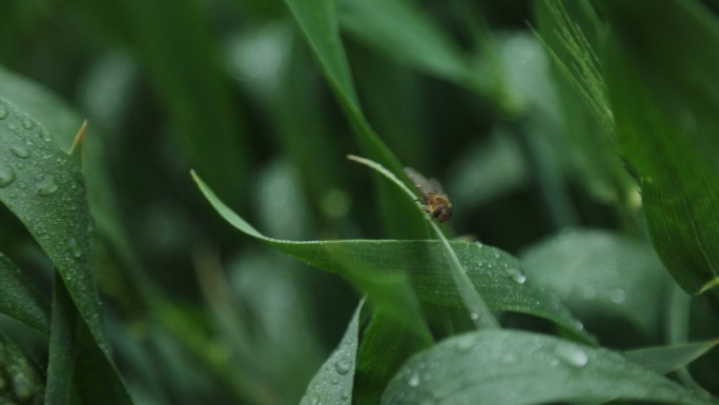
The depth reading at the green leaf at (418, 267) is 18.8 cm.
